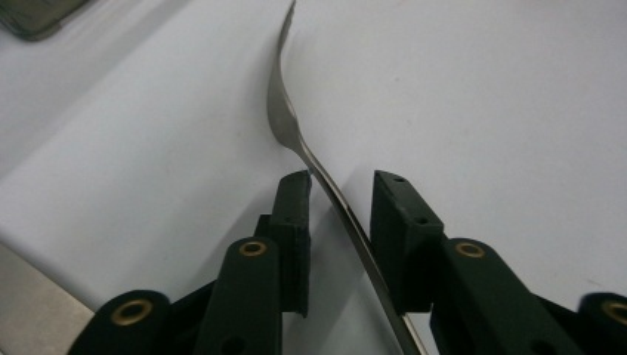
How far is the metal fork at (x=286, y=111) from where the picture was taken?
5.1 in.
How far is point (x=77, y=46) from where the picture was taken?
5.2 in.
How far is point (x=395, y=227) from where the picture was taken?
3.1 in.
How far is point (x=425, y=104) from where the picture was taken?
5.5 in.
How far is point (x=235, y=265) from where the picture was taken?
2.5 in.
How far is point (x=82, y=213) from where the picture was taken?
4.3 in.
